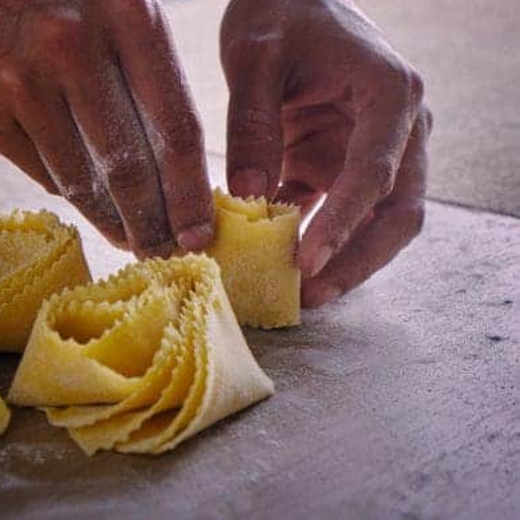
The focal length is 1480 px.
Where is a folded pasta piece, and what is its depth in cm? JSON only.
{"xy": [141, 358], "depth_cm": 48.2}
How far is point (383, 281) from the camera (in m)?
0.58
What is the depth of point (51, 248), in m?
0.53
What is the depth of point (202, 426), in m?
0.47
